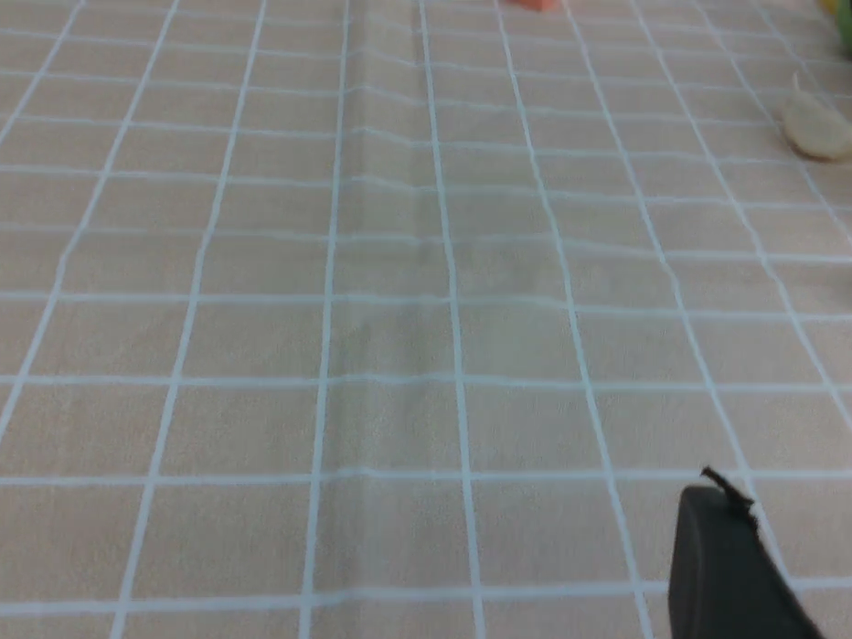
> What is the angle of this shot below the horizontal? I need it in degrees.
43
